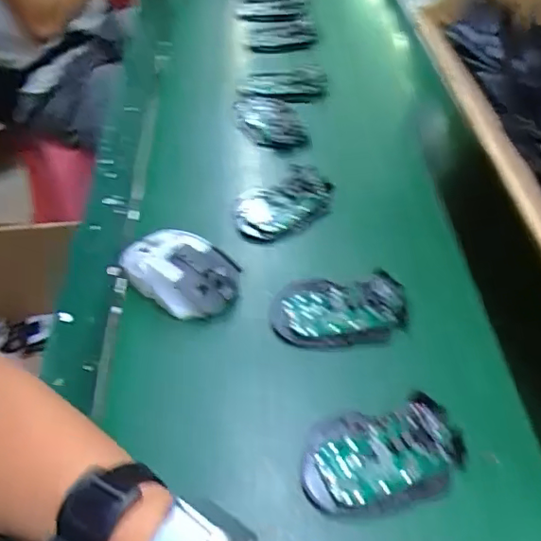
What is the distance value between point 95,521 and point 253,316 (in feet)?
0.715

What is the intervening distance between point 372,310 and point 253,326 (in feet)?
0.335

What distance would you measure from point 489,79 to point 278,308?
32.6cm

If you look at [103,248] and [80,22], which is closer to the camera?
[103,248]

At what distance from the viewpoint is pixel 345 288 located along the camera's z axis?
505 mm

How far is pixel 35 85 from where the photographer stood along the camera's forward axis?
1.115 meters

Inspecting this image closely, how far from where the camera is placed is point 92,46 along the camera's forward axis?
3.682ft

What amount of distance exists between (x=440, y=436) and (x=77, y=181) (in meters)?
0.958

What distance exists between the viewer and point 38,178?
119.5 centimetres

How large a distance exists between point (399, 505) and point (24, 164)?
42.66 inches

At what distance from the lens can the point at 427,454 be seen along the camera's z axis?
1.321 ft

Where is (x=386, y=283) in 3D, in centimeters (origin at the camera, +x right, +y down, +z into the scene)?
(10.0, 1.1, 49.0)

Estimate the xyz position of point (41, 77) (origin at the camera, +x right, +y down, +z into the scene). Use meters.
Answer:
(-0.444, -0.375, 1.103)

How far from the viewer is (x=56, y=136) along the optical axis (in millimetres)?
1143

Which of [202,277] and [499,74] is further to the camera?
[499,74]

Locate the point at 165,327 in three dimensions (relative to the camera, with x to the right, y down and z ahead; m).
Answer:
(-0.091, 0.049, 0.492)

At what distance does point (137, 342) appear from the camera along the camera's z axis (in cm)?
49.4

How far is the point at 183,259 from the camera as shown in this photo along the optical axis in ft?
1.604

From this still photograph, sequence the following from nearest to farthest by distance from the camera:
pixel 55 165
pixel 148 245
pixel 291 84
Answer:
pixel 148 245
pixel 291 84
pixel 55 165

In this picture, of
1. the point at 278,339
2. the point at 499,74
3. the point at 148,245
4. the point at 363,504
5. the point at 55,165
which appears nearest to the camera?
the point at 363,504

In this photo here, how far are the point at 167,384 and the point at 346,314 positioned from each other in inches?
6.55

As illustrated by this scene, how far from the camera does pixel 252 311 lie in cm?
48.6

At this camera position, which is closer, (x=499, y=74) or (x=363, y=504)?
(x=363, y=504)
